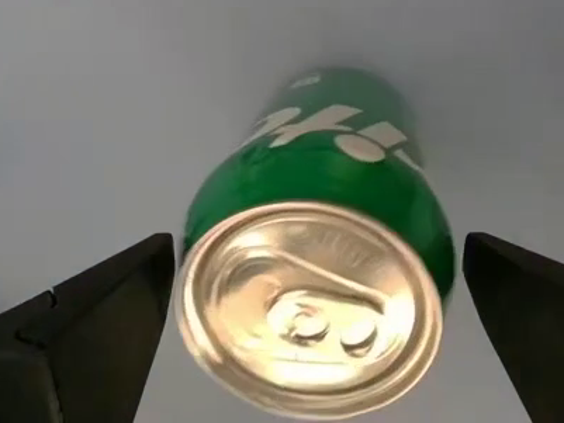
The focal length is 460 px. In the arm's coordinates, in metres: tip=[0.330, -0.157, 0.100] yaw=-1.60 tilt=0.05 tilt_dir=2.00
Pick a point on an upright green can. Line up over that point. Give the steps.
Upright green can: pixel (315, 241)
Where the gripper would land: (319, 253)
Gap right in the picture ≈ -0.001 m
Gap up in the picture ≈ 0.012 m
Picture right, in the arm's axes = (cos(yaw), sin(yaw)) = (cos(-1.60), sin(-1.60)) = (-0.029, -1.000)
Picture up, in the arm's axes = (-sin(yaw), cos(yaw)) = (1.000, -0.029)
Move = gap right × picture right + gap up × picture up = -0.001 × (-0.029, -1.000) + 0.012 × (1.000, -0.029) = (0.012, 0.001) m
Goal = tip + move = (0.330, -0.157) + (0.012, 0.001) = (0.342, -0.156) m
Distance to move = √(0.012² + 0.001²) = 0.012 m
Already lined up (within 0.02 m)? 0.012 < 0.02, so yes
